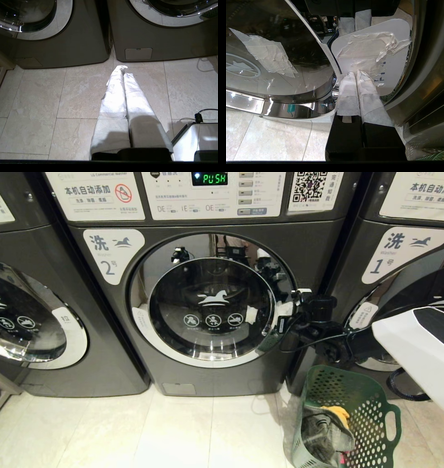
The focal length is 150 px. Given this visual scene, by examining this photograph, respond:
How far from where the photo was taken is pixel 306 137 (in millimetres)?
689

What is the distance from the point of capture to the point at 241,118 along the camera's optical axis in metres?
0.808

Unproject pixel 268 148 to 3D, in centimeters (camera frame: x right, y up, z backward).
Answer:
(-31.4, -31.2, -70.7)

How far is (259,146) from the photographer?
0.720 metres

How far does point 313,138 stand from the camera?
0.678 meters

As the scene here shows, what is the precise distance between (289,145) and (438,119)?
2.045 ft

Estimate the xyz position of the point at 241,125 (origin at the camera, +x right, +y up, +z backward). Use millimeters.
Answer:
(-488, -227, -790)

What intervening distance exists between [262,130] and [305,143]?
0.793 feet

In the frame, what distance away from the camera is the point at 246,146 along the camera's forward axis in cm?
73.3

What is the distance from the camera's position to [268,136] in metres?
0.732

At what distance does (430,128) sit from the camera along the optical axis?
13.41 inches

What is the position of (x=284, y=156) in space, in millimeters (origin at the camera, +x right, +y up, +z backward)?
(-228, -338, -672)

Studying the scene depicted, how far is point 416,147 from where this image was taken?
523mm

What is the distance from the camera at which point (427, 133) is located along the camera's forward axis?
0.371 m
